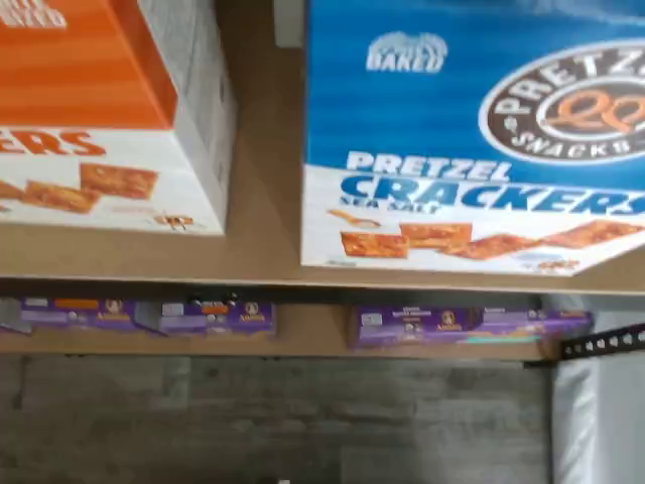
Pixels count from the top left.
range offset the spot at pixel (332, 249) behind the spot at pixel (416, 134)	11.8cm
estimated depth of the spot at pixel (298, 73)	33.7cm
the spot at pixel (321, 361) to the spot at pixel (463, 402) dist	23.8cm
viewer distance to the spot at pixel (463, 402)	98.7cm
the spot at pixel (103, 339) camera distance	93.3cm
